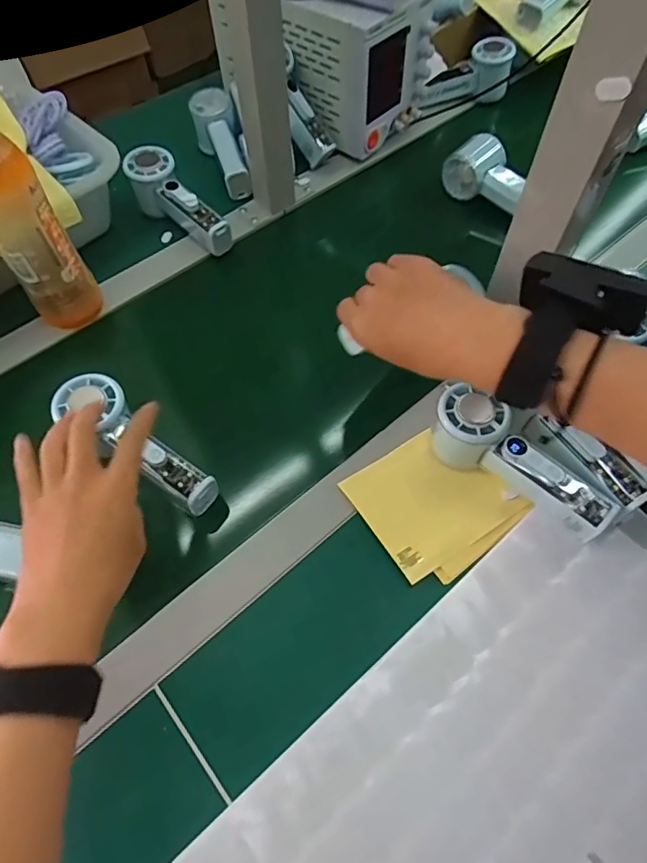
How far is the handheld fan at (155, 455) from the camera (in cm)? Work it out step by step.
Edge pixels: (59, 386), (219, 497)
Actual span ≈ 16.4 cm
Apparent span = √((219 − 59)² + (497 − 386)²) = 195 px
Focal length ≈ 510 px
Depth = focal length × actual span / apparent span = 510 × 16.4 / 195 = 42.9 cm
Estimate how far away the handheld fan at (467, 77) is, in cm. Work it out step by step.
Edge pixels: (420, 109), (509, 38)
Actual span ≈ 15.6 cm
Apparent span = √((509 − 420)² + (109 − 38)²) = 114 px
Depth = focal length × actual span / apparent span = 510 × 15.6 / 114 = 69.8 cm
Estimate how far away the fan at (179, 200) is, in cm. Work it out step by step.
Edge pixels: (131, 150), (219, 257)
Actual span ≈ 16.3 cm
Apparent span = √((219 − 131)² + (257 − 150)²) = 139 px
Depth = focal length × actual span / apparent span = 510 × 16.3 / 139 = 59.8 cm
